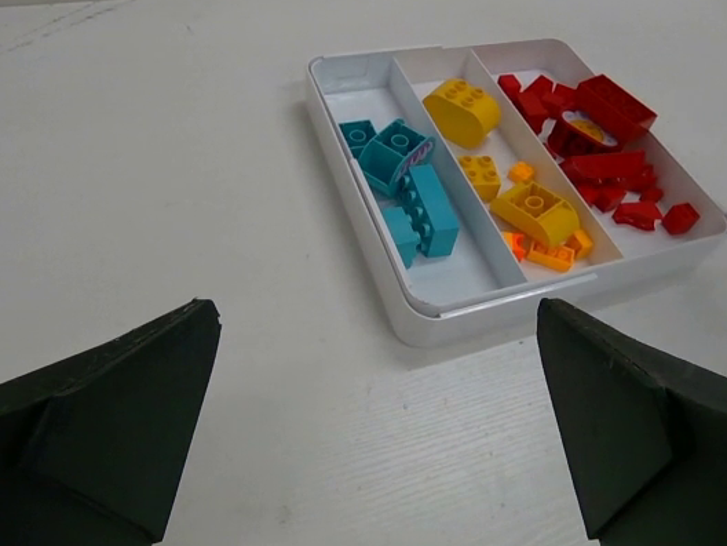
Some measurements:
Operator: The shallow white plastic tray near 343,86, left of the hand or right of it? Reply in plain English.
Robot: In this image, the shallow white plastic tray near 343,86 sits on the gripper's left.
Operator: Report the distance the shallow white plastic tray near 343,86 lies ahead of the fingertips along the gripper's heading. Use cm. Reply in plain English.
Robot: Along where the gripper points, the separation between its tips and the shallow white plastic tray near 343,86 is 34.4cm.
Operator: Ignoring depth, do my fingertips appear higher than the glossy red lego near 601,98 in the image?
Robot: No.
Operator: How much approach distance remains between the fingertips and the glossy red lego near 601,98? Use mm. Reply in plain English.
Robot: The axial distance from the jaws to the glossy red lego near 601,98 is 301mm.
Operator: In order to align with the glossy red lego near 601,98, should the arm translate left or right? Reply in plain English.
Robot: To reach the glossy red lego near 601,98, the hand has to go right.
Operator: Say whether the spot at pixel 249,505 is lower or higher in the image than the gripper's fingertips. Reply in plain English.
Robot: The spot at pixel 249,505 is lower in the image.
